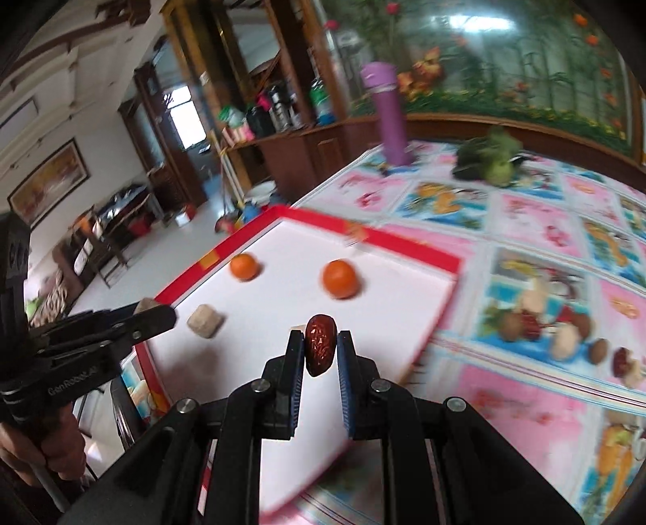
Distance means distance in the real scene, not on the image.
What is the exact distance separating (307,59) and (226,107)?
28.50 inches

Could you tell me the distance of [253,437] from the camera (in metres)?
0.06

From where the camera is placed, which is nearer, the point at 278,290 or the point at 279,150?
the point at 278,290

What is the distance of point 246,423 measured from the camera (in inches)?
2.38

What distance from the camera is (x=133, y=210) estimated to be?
103.94 inches

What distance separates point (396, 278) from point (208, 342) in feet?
0.62

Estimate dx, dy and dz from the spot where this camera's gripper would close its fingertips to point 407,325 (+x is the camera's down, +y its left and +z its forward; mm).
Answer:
(5, -68, 58)

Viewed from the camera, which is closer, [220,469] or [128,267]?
[220,469]

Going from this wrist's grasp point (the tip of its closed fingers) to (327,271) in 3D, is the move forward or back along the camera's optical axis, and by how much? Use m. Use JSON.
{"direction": "forward", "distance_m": 0.084}

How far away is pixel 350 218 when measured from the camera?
1.119 feet

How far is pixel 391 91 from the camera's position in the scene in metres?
0.36

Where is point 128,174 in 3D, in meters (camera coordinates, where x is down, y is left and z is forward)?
(-1.799, 3.486, 3.262)

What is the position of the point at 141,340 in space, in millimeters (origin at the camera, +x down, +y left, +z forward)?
(43, 114, 125)

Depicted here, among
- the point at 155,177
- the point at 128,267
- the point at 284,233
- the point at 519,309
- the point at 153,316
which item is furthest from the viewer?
the point at 155,177

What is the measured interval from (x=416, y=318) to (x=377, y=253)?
91 millimetres

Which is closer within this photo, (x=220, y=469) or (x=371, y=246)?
(x=220, y=469)

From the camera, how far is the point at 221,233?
2.26m

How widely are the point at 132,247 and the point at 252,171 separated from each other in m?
2.53

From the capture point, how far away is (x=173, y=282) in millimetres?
264

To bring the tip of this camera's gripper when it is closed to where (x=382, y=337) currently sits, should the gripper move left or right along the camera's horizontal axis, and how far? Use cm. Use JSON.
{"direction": "right", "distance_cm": 4.8}

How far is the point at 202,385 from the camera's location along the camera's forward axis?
0.18 metres

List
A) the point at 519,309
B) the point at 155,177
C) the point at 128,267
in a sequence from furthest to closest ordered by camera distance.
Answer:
the point at 155,177
the point at 128,267
the point at 519,309

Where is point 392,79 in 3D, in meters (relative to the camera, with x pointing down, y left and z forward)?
(-0.356, -0.133, 0.342)

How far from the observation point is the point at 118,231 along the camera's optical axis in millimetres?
2880

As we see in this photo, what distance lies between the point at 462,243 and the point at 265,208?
5.474 ft

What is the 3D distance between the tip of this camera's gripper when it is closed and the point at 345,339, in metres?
0.02

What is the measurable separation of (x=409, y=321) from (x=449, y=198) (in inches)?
8.93
